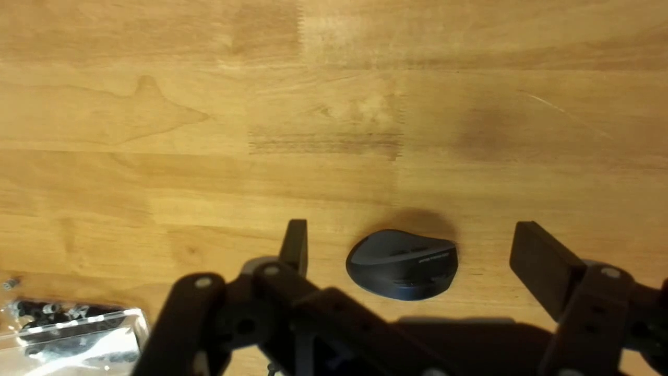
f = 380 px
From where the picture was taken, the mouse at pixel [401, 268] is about 34.1 cm away.
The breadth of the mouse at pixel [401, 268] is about 6.4 cm.
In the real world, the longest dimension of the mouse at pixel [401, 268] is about 10.1 cm.
